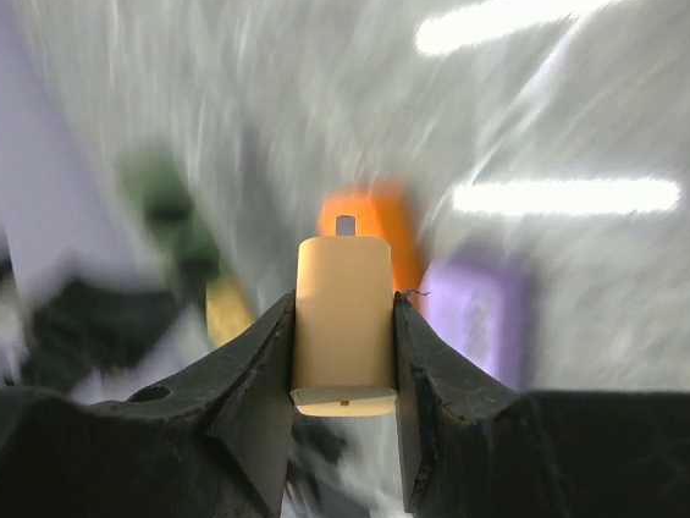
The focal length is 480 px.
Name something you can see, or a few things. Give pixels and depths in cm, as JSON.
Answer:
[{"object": "cream plug", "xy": [343, 341], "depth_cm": 12.2}]

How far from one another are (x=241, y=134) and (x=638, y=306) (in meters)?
0.313

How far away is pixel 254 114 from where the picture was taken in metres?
0.372

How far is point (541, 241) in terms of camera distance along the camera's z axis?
0.244m

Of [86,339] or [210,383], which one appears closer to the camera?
[210,383]

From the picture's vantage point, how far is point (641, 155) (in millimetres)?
192

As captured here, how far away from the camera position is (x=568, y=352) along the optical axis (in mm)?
263

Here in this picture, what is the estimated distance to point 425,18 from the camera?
0.764 ft

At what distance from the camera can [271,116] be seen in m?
0.357

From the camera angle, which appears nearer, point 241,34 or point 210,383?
point 210,383

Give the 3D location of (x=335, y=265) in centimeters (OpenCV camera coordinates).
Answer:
(-0.3, 0.2, 13.4)

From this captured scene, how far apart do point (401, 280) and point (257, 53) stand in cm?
18.9

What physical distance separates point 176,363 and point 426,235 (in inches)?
24.85

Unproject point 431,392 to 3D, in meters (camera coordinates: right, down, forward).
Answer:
(0.014, 0.021, 0.075)

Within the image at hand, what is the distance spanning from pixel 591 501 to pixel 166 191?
0.376m

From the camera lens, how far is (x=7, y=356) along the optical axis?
381 millimetres

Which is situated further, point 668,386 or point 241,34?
point 241,34

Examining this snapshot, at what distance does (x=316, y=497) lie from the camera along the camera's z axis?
674 millimetres
